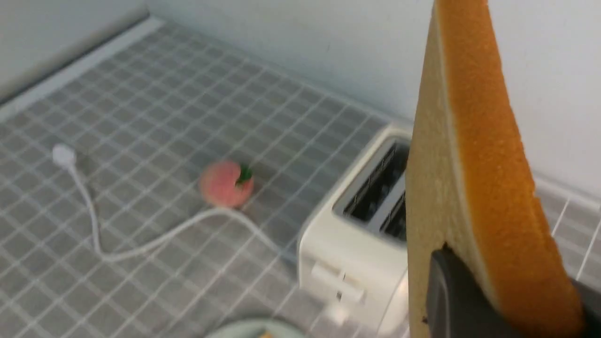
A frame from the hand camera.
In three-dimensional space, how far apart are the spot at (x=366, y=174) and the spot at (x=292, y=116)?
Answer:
Looks like 324 millimeters.
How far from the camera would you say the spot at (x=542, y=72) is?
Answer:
About 536 millimeters.
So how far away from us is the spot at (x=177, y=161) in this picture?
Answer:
Close to 703 millimeters.
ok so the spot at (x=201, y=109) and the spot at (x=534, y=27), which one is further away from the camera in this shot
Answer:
The spot at (x=201, y=109) lies farther out.
